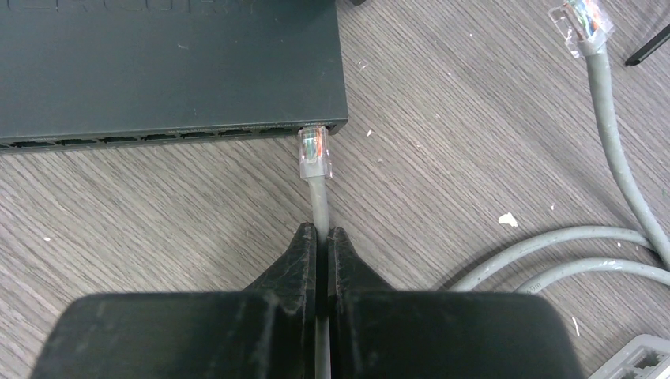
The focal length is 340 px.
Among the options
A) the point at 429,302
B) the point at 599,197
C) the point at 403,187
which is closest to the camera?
the point at 429,302

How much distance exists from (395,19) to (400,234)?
0.348ft

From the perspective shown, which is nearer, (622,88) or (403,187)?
(403,187)

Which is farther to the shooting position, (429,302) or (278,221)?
(278,221)

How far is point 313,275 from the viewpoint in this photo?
9.3 centimetres

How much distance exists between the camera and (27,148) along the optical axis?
0.13 meters

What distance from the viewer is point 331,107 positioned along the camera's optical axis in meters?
0.13

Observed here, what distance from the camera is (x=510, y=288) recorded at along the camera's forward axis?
16.8 centimetres

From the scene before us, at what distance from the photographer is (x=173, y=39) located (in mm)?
128

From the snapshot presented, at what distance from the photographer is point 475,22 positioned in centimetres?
17.7

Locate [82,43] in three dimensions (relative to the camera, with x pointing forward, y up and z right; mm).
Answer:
(123, 55, -91)

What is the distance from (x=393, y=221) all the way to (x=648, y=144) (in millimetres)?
159

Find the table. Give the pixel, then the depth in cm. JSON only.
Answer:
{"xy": [458, 142], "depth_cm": 16.9}

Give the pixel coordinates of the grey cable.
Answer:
(318, 198)

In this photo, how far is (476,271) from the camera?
157mm

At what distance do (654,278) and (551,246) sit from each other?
0.06m

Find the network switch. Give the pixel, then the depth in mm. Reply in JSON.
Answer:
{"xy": [166, 71], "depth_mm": 126}

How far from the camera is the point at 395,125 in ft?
0.54

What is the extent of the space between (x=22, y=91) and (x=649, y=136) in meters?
0.30

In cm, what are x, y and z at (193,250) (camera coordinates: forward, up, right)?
(14.3, -2.4, -5.7)
